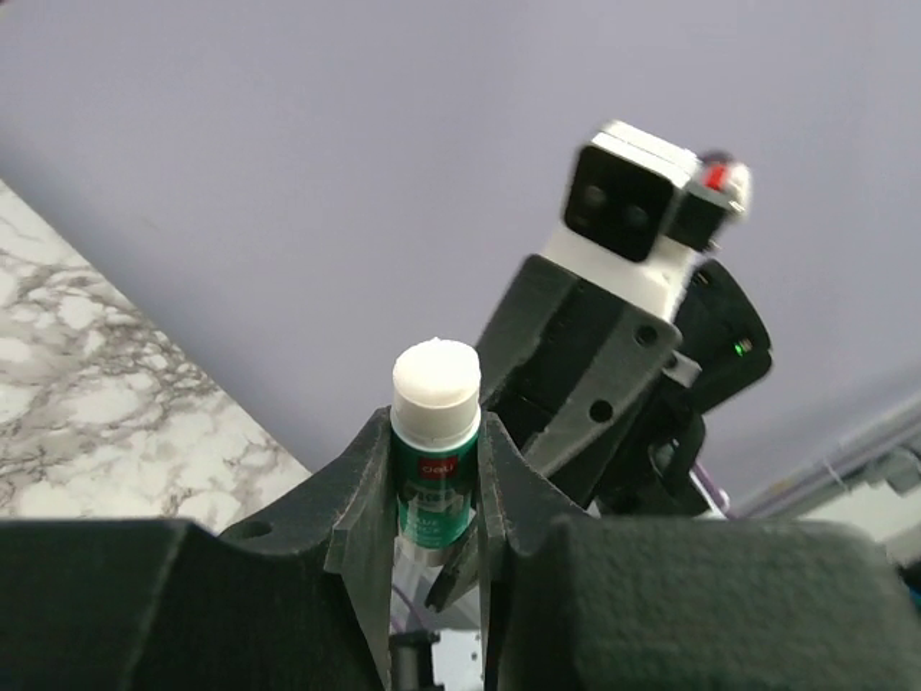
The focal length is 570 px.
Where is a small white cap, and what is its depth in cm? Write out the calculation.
Position in the image: (436, 375)
Endpoints: (436, 339), (436, 449)
Size in pixels = 449 - 339 = 110 px
Actual size ~ 2.3 cm
Depth = focal length * actual size / size in pixels = 570 * 2.3 / 110 = 11.9 cm
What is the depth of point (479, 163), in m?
0.619
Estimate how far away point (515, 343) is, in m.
0.206
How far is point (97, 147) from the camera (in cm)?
67.2
